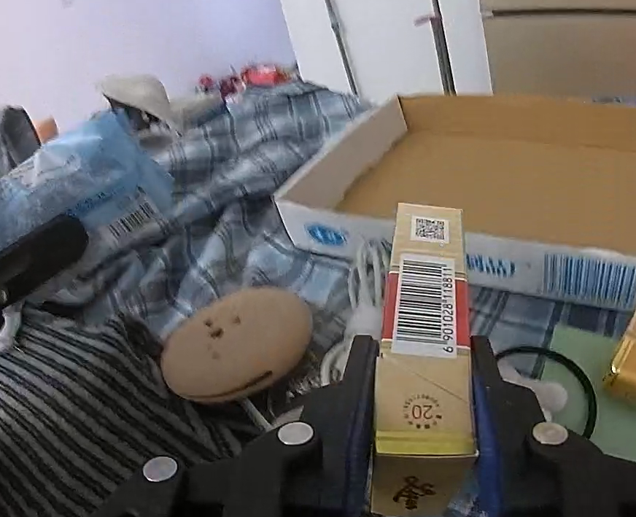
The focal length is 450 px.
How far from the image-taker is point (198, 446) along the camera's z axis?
0.604 feet

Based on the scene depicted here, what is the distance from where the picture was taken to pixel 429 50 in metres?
1.52

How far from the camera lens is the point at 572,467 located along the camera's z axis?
0.06 m

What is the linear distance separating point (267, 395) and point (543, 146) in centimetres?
29.2

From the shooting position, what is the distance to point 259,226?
0.36 metres

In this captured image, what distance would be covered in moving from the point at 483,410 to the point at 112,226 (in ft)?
0.44

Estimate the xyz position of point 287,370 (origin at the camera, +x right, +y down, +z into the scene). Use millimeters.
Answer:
(-14, 48, 191)

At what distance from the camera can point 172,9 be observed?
262.3 cm

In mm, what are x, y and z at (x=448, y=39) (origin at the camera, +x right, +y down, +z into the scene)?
(453, -809, 1455)

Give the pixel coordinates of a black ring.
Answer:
(569, 381)

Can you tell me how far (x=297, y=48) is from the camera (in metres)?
1.80

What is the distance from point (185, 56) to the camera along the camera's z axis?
2824 millimetres

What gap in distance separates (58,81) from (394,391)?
2.77m

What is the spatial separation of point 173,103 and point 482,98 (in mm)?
456

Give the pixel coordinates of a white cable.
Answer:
(369, 279)

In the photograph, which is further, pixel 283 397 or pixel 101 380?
pixel 101 380

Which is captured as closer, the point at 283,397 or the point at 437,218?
the point at 437,218

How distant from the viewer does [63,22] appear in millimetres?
2042

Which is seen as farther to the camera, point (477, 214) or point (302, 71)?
point (302, 71)
